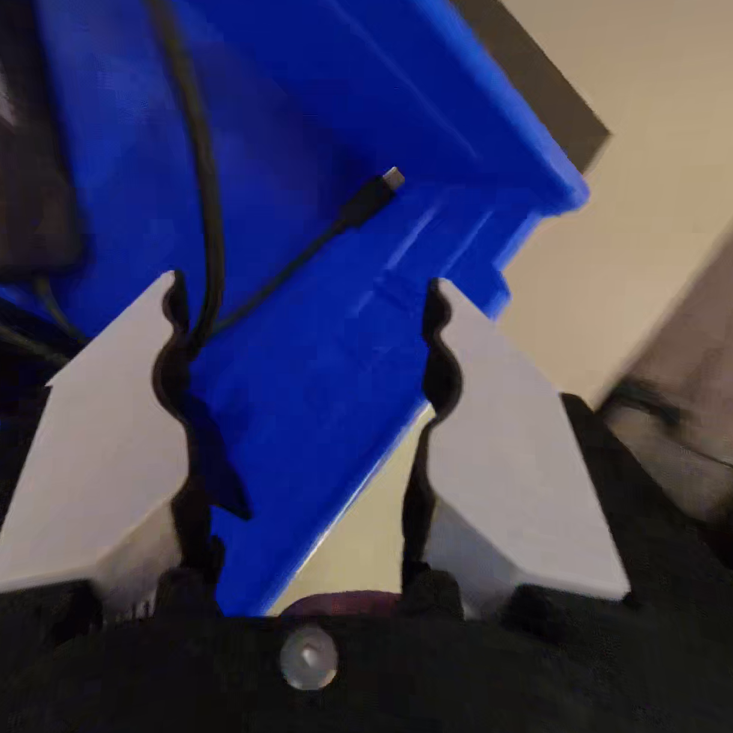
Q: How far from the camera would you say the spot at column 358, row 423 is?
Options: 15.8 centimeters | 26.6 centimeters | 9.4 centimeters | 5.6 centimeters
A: 15.8 centimeters
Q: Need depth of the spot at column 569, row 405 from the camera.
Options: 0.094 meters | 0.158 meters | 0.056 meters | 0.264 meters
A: 0.094 meters
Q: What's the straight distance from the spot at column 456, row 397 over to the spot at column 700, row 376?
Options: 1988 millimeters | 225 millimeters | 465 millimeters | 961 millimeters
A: 1988 millimeters
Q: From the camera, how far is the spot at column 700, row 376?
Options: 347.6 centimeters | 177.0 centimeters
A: 177.0 centimeters
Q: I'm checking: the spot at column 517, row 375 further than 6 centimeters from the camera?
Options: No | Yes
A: Yes
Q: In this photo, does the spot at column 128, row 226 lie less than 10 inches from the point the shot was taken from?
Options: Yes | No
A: Yes
